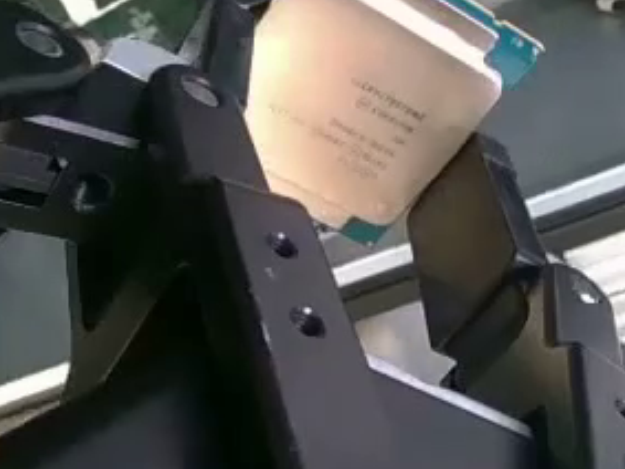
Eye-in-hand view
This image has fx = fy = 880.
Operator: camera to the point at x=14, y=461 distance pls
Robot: 6.6 centimeters
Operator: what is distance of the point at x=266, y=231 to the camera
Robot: 8.8 centimeters
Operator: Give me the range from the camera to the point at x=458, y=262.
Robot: 14.1 centimeters
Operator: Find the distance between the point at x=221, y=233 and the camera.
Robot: 8.6 centimeters
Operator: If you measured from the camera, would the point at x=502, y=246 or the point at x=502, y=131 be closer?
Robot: the point at x=502, y=246
